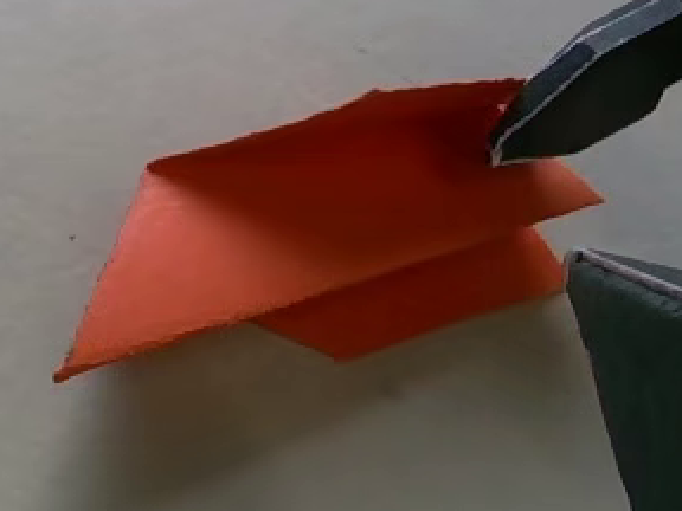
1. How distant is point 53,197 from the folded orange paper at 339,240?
About 6.7 cm apart.
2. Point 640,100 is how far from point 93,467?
Best guess: 14.7 cm.
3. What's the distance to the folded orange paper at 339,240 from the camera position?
Its depth is about 19.5 cm.
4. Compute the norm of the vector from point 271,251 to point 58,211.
The distance is about 5.5 cm.
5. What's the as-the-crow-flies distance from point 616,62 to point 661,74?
Roughly 1.5 cm in a straight line.
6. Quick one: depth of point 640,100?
I'd estimate 22.6 cm.
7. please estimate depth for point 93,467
About 16.9 cm from the camera.
